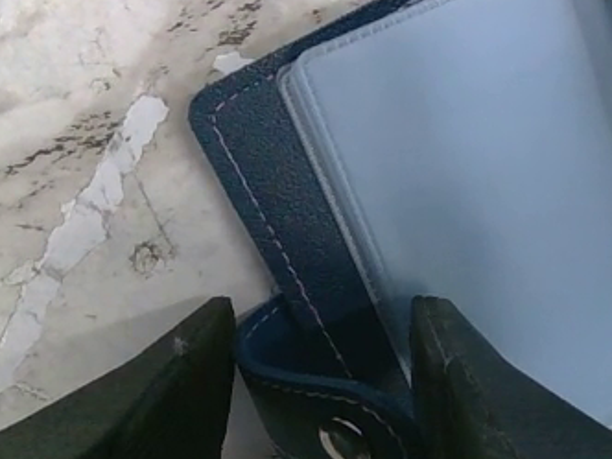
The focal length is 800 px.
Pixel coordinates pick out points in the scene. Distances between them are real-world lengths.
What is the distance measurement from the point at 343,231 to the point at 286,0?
0.043m

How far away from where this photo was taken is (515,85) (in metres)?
0.144

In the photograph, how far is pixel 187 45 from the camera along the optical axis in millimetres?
143

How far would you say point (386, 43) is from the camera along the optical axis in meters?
0.141

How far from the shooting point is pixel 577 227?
0.151 m

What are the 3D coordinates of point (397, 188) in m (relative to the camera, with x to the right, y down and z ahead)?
(0.017, -0.007, 0.145)

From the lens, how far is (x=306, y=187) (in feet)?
0.473

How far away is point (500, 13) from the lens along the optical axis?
5.63 inches

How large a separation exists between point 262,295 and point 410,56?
2.08 inches

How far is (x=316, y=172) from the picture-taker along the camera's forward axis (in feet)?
0.472

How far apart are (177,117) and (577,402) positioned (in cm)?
9.7

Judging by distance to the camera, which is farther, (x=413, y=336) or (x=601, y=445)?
(x=413, y=336)

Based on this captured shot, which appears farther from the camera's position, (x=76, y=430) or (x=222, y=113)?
(x=222, y=113)

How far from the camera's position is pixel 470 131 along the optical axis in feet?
0.474

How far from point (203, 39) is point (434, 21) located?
1.63 inches

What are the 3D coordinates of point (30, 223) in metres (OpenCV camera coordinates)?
(-0.048, -0.001, 0.145)

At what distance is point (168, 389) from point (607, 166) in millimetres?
95

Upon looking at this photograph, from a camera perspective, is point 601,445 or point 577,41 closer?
point 601,445

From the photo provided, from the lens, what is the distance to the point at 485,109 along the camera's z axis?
0.144 metres

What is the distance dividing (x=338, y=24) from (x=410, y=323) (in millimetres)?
56

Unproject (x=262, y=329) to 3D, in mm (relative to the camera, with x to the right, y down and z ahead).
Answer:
(-8, 18, 150)
